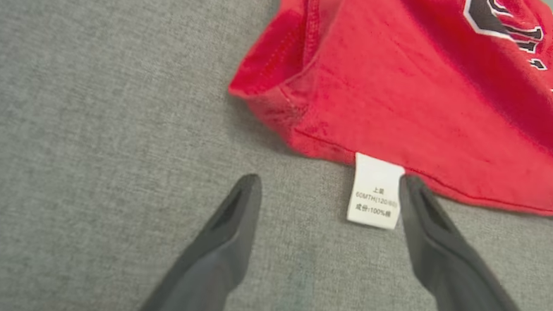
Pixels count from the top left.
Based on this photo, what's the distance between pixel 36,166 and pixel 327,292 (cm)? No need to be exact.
Looks like 11 cm.
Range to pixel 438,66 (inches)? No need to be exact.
Around 8 in.
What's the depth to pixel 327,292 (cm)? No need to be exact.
13 cm.
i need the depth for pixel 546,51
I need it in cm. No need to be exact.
It's about 28 cm away.
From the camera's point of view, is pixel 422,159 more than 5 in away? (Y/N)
Y.
